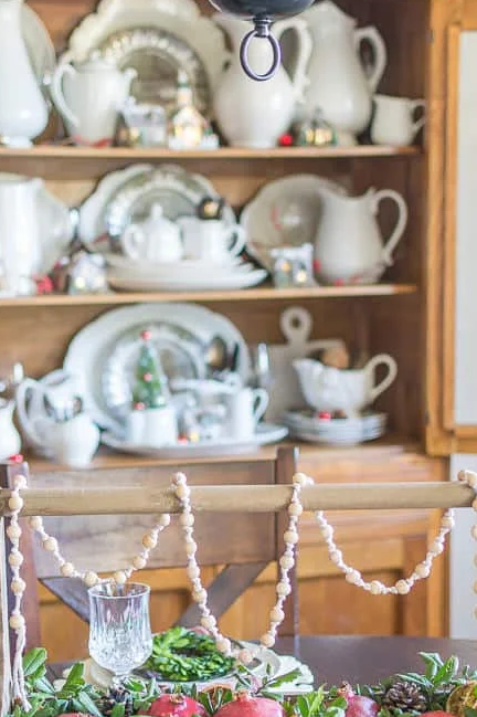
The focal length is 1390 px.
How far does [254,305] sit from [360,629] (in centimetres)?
79

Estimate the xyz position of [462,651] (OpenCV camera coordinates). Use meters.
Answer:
(0.29, 0.39, 1.83)

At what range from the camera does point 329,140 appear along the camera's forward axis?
3026mm

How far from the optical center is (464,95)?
2852mm

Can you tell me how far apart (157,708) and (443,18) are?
6.28 feet

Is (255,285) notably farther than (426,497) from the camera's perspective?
Yes

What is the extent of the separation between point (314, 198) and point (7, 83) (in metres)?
0.78

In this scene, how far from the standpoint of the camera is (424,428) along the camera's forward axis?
9.66 ft

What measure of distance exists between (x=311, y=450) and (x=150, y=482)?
970 millimetres

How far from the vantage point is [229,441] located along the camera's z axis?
9.53 ft

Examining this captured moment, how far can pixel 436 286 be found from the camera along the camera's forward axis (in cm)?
290

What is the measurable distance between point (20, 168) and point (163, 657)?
5.35ft

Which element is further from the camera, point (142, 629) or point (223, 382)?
point (223, 382)

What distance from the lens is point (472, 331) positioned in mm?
2903

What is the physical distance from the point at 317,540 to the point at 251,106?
0.92 m

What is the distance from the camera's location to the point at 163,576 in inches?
108

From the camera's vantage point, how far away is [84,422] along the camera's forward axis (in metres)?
2.81

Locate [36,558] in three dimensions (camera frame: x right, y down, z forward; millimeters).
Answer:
(-284, 282, 1955)

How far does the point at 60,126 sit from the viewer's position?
120 inches

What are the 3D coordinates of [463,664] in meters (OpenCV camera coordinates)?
(0.29, 0.39, 1.77)
